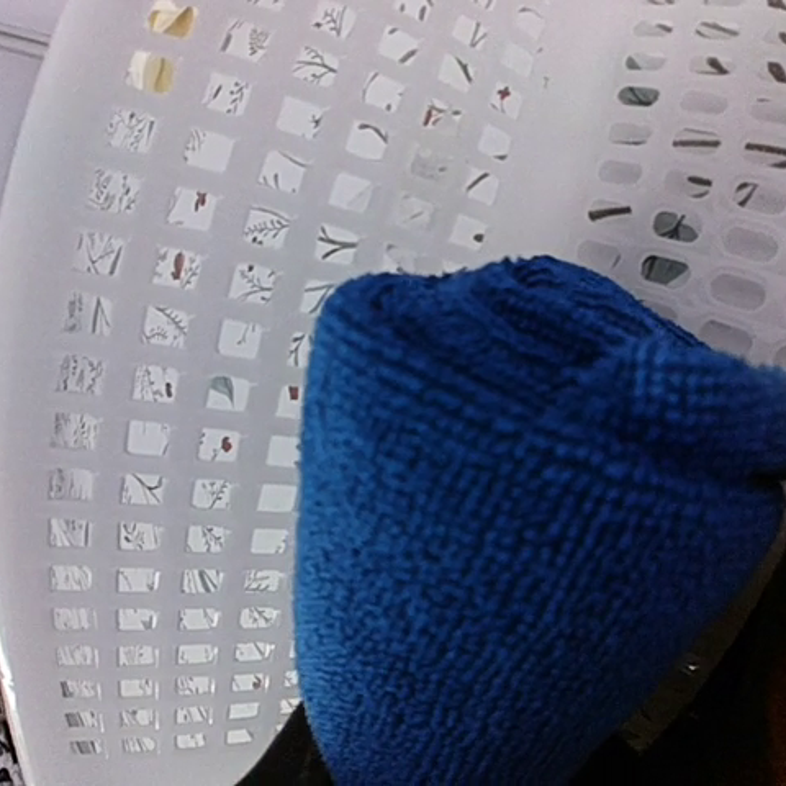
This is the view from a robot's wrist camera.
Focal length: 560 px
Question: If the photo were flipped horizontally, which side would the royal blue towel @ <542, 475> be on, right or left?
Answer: left

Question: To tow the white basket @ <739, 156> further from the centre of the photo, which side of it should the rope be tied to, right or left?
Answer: right

